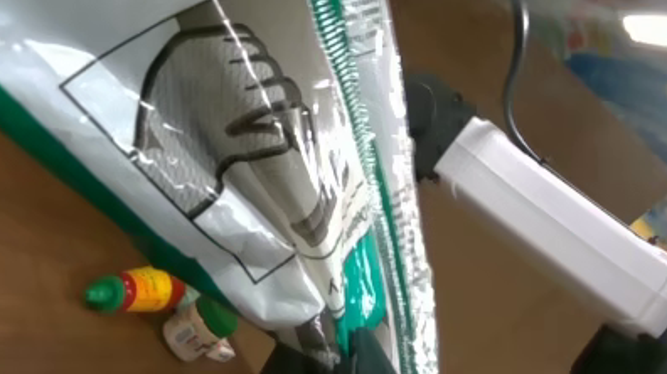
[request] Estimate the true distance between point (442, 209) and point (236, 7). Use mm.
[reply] Around 932 mm, point to point.
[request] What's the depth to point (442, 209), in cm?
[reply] Estimated at 98.2 cm.
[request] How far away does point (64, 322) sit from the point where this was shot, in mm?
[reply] Somewhere near 557 mm.
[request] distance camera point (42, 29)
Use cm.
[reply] Close to 6.1 cm.
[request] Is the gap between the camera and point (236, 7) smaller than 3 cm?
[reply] no
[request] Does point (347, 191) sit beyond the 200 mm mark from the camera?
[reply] no
